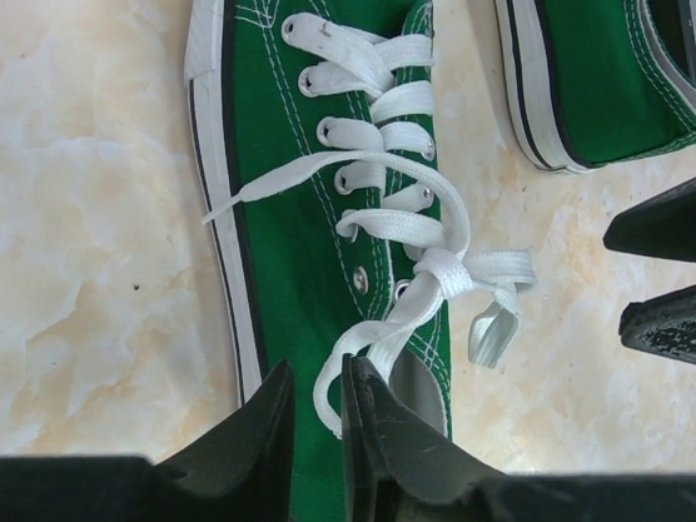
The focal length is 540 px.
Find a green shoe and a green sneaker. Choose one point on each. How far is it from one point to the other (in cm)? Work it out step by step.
Green shoe: at (609, 107), depth ~ 24.0 cm
Green sneaker: at (347, 262), depth ~ 17.1 cm
Offset across the image ~ 14.1 cm
Depth offset = 24.0 - 17.1 = 6.9 cm
Straight-line distance = sqrt(offset across the image**2 + depth offset**2) = sqrt(14.1**2 + 6.9**2) = 15.7 cm
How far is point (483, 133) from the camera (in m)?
0.268
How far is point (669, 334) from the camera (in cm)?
13.6
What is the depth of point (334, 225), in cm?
17.1
